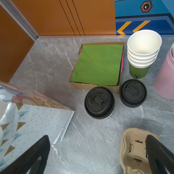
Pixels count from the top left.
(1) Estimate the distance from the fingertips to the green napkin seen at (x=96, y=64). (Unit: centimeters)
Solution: 35.9 centimeters.
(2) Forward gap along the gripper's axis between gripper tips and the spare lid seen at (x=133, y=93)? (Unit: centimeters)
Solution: It's 22.2 centimeters.
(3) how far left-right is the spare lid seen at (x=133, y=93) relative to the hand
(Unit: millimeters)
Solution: 119 millimeters right.
